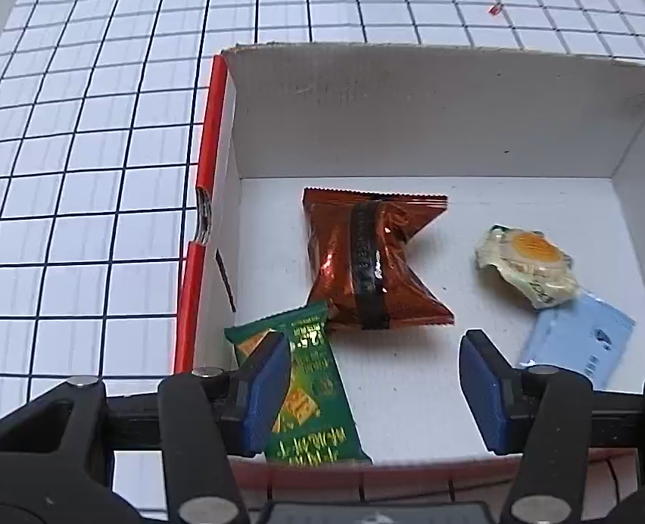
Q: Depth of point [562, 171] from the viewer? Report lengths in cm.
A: 37.9 centimeters
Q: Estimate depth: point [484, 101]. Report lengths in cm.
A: 32.6 centimeters
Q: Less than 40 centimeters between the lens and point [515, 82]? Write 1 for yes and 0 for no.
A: 1
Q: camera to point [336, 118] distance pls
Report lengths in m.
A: 0.336 meters
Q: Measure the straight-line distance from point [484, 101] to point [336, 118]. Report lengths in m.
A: 0.091 meters
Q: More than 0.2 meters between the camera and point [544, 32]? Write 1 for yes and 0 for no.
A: 1
